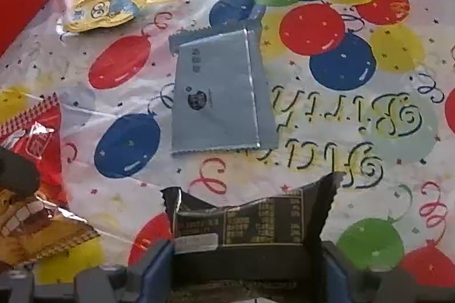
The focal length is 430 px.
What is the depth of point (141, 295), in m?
0.095
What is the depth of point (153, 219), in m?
0.220
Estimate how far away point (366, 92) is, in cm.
24.8
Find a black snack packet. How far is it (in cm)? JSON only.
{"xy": [260, 247], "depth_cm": 12.8}
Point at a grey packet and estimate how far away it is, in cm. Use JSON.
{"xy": [222, 108], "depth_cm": 24.0}
